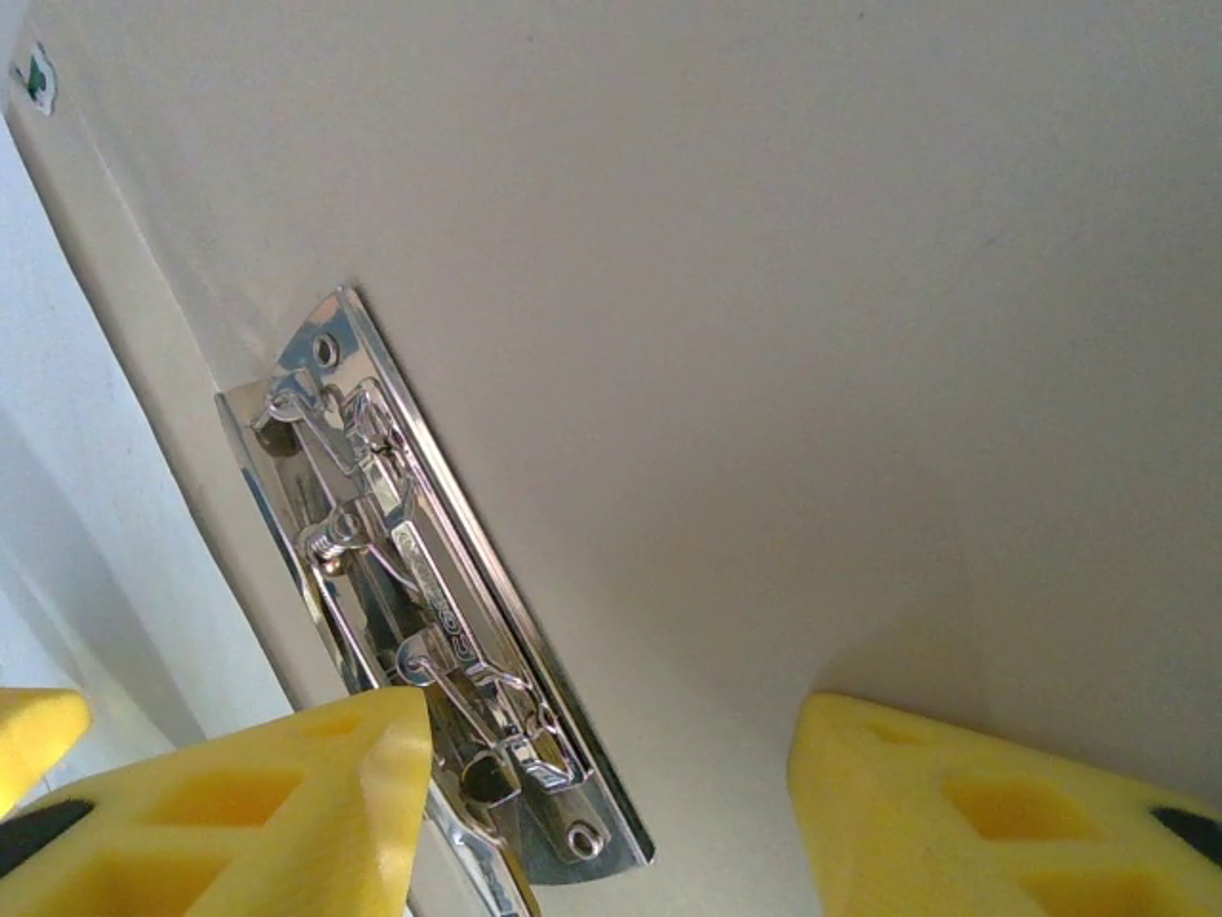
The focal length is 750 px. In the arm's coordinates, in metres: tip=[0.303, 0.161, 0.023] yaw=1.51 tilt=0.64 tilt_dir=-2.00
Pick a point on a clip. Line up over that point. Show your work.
Clip: pixel (430, 612)
Spot straight below the gripper: (665, 686)
Error right in the picture: about -0.043 m
Error up in the picture: about 0.000 m
Picture right, in the arm's axes = (cos(yaw), sin(yaw)) = (cos(1.51), sin(1.51)) = (0.061, 0.998)
Picture up, in the arm's axes = (-sin(yaw), cos(yaw)) = (-0.998, 0.061)
Move = error right * picture right + error up * picture up = -0.043 * (0.061, 0.998) + 0.000 * (-0.998, 0.061) = (-0.003, -0.043) m
New position = tip + move = (0.303, 0.161) + (-0.003, -0.043) = (0.300, 0.118) m
Distance to move = sqrt((-0.003)^2 + (-0.043)^2) = 0.043 m
Lined up before moving (within 0.02 m)? 0.043 >= 0.02, so no
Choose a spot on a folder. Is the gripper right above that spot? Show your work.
Folder: pixel (802, 287)
Spot straight below the gripper: (665, 686)
Error right in the picture: about 0.016 m
Error up in the picture: about 0.054 m
Picture right, in the arm's axes = (cos(yaw), sin(yaw)) = (cos(1.51), sin(1.51)) = (0.061, 0.998)
Picture up, in the arm's axes = (-sin(yaw), cos(yaw)) = (-0.998, 0.061)
Move = error right * picture right + error up * picture up = 0.016 * (0.061, 0.998) + 0.054 * (-0.998, 0.061) = (-0.053, 0.019) m
New position = tip + move = (0.303, 0.161) + (-0.053, 0.019) = (0.250, 0.180) m
Distance to move = sqrt((-0.053)^2 + 0.019^2) = 0.056 m
Lined up (within 0.02 m)? 0.056 >= 0.02, so no
